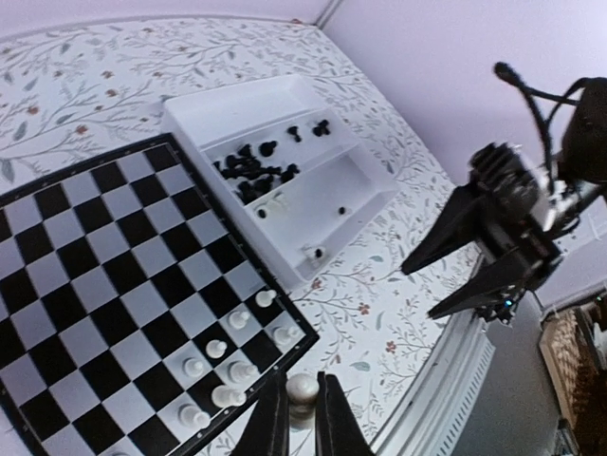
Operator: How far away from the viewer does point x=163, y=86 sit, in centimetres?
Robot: It's 39.2 centimetres away.
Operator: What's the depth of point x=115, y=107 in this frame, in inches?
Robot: Approximately 13.3 inches.
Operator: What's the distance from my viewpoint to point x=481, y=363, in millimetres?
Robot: Around 454 millimetres.
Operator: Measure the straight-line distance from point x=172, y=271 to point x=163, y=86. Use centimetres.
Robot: approx 27.0 centimetres
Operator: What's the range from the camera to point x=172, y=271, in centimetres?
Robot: 27.3 centimetres.
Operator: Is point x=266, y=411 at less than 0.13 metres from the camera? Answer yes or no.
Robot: yes
